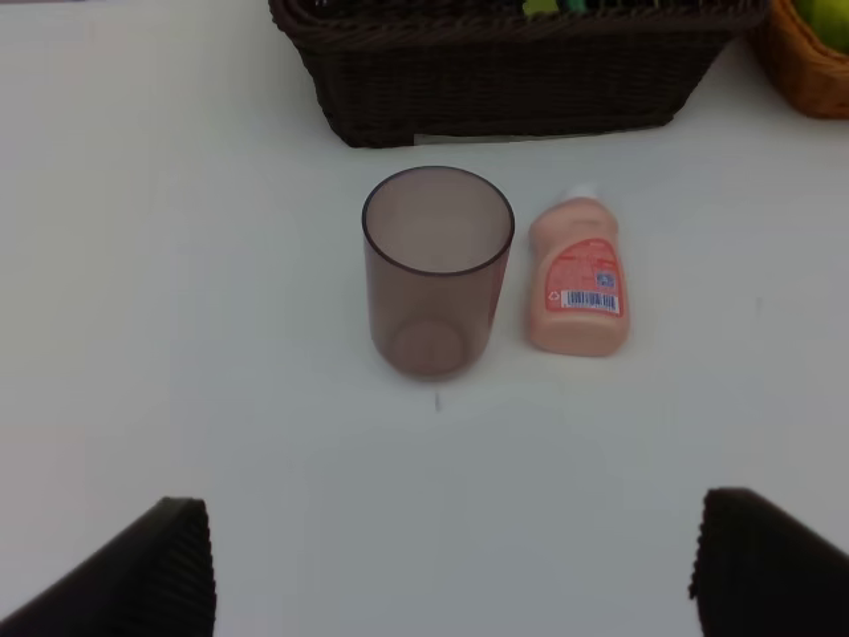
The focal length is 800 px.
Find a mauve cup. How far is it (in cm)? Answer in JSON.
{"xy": [438, 224], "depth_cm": 37.7}
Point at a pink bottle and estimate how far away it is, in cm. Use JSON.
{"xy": [579, 312], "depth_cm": 41.6}
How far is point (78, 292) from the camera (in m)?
0.445
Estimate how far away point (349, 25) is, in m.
0.440
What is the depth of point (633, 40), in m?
0.471
